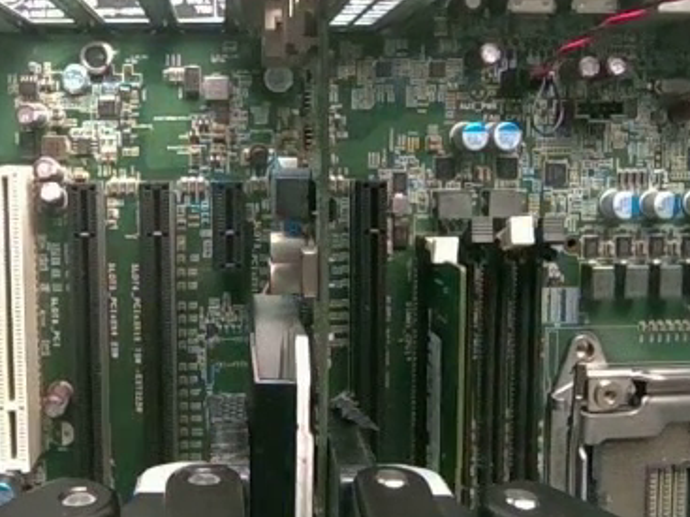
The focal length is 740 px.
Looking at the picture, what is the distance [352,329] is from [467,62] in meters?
0.086

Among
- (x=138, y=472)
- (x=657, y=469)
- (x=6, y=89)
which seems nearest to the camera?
(x=6, y=89)

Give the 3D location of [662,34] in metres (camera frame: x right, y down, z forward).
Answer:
(0.091, -0.065, 0.221)

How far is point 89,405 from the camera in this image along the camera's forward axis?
0.215 meters

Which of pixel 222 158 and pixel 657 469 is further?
pixel 657 469

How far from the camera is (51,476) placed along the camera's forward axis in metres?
0.219

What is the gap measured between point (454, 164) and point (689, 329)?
0.090 m

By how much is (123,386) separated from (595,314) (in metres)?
0.144

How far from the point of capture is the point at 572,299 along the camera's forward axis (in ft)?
0.775

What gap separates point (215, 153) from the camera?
0.212 metres

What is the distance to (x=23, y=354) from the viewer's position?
0.200 metres

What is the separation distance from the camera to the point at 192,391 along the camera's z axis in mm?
222

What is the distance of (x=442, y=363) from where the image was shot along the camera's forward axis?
0.712 feet

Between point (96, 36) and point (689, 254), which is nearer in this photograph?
point (96, 36)

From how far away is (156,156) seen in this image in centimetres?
21.0

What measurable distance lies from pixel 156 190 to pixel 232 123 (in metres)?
0.029

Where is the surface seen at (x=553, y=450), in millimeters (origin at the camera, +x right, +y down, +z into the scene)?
(62, 58, 240)

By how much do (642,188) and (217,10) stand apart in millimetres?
138

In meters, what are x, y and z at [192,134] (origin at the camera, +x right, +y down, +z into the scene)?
(-0.044, -0.036, 0.210)

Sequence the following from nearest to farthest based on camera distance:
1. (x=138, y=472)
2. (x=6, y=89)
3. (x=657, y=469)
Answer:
1. (x=6, y=89)
2. (x=138, y=472)
3. (x=657, y=469)

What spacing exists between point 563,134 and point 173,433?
146 millimetres

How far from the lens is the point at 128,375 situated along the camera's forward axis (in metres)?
0.217

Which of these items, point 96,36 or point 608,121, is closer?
point 96,36
